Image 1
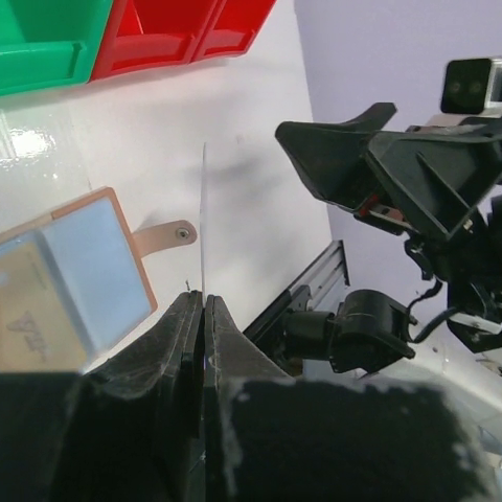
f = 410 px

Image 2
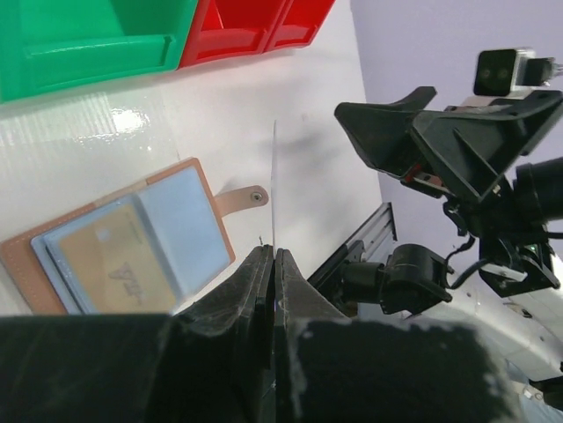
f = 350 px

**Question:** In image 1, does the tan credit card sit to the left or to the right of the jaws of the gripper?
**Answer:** left

